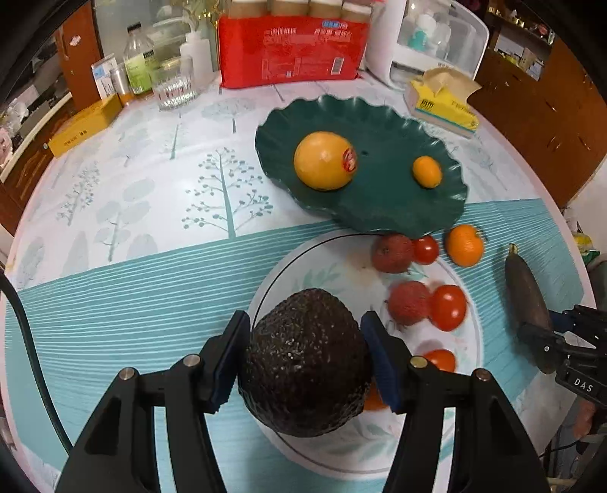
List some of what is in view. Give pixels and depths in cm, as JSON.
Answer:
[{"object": "avocado", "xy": [307, 363], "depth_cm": 7.6}, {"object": "white plate", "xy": [470, 341], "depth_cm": 15.5}, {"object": "red sticker", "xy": [349, 160], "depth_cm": 18.0}]

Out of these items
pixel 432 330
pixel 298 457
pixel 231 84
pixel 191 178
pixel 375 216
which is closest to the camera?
pixel 298 457

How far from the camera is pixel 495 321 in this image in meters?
0.164

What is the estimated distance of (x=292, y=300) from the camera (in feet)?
0.337

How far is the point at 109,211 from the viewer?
0.193m

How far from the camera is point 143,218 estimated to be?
0.624 feet

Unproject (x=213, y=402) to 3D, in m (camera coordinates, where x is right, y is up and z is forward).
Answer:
(-0.029, -0.048, 0.062)

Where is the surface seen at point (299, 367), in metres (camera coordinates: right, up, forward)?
(-0.001, -0.039, 0.075)

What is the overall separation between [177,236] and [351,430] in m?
0.206

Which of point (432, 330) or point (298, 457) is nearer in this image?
point (298, 457)

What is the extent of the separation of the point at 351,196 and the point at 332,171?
1.54 inches

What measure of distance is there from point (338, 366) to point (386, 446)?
112 millimetres

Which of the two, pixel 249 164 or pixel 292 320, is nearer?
pixel 292 320

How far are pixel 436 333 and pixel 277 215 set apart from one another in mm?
167

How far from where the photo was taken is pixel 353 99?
10.85 inches

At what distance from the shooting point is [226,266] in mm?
175

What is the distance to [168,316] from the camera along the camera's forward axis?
0.497 feet

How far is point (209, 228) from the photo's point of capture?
189 mm
